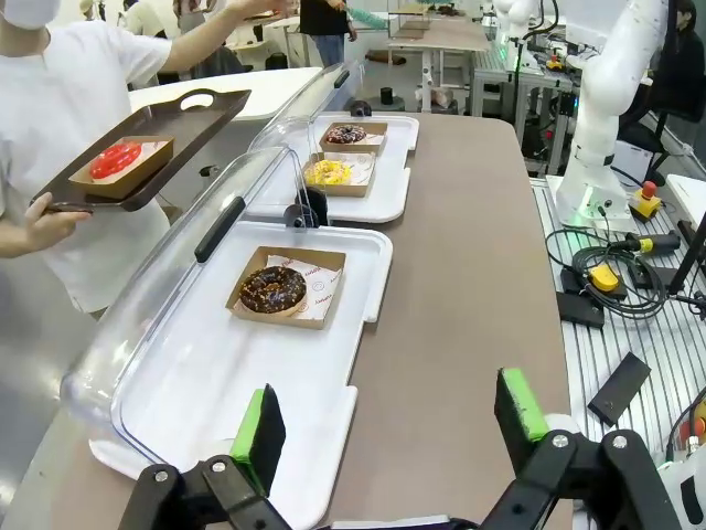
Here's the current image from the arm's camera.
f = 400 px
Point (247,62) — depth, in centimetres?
~406.1 centimetres
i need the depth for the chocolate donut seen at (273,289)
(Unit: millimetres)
~539 millimetres
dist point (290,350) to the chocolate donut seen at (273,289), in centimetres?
~9.1 centimetres
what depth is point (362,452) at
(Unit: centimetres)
~39.9 centimetres
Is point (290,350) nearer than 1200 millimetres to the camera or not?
Yes
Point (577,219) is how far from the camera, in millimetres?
~884 millimetres
